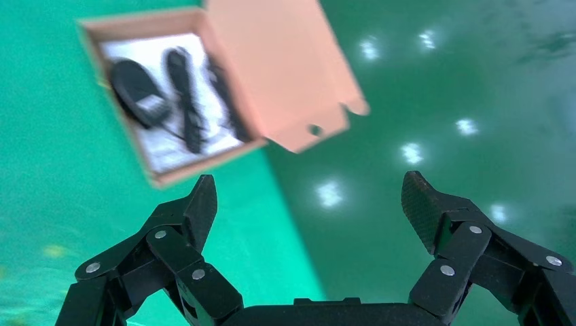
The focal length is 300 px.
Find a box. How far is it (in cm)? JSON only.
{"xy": [269, 40], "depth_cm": 51.8}
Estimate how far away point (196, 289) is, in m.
0.076
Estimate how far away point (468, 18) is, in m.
0.765
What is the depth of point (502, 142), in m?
0.789
